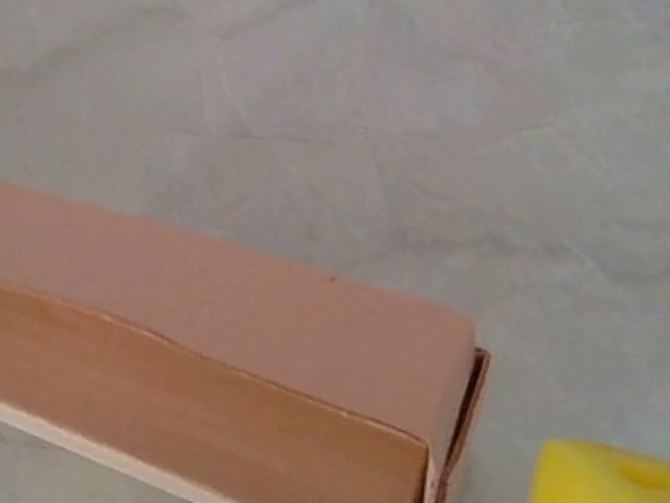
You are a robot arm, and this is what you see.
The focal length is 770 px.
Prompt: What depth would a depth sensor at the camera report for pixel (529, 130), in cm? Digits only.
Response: 27.1

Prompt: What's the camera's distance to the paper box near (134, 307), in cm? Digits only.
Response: 13.8

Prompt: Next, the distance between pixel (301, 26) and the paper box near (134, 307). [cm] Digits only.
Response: 19.0

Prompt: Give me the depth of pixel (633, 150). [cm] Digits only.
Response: 26.3

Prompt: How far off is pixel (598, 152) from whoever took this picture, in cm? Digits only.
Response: 26.4

